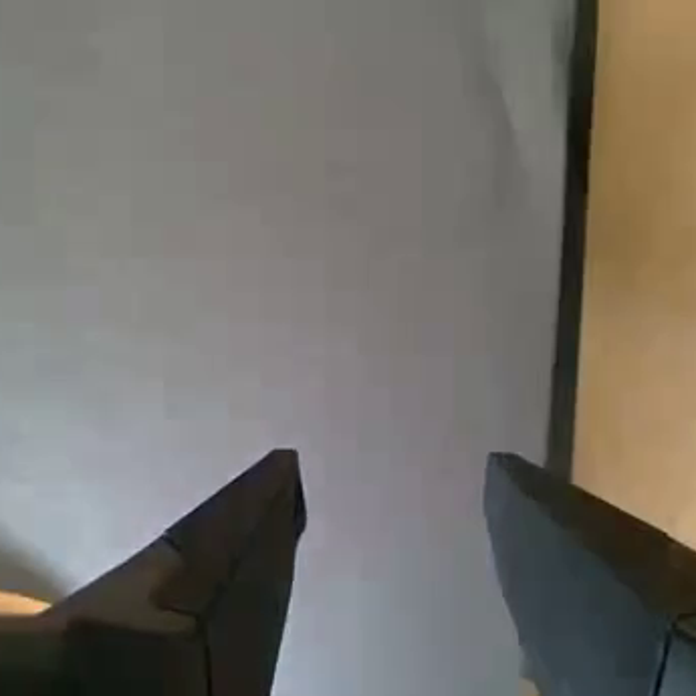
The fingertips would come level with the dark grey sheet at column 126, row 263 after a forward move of 0.104 m.
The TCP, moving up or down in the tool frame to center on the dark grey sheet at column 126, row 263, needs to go 0.017 m up.
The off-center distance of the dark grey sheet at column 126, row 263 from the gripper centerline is 0.074 m to the left.
